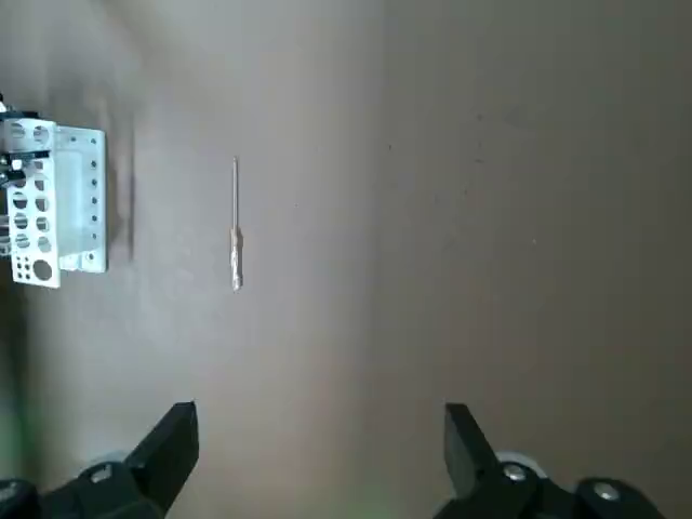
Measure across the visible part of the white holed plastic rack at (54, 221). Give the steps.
True span ≈ 22.0 cm
Opposite edges: (53, 122), (53, 287)
Span in pixels = 287 - 122 = 165 px
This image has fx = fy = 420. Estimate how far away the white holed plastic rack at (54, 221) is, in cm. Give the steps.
Distance from the camera = focal length × true span / span in pixels = 420 × 22.0 / 165 = 56.0 cm
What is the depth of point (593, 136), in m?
0.534
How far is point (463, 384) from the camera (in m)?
0.625
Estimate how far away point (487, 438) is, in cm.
63.6
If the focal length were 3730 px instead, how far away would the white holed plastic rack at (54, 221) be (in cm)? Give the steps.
Distance from the camera = focal length × true span / span in pixels = 3730 × 22.0 / 165 = 497.3 cm
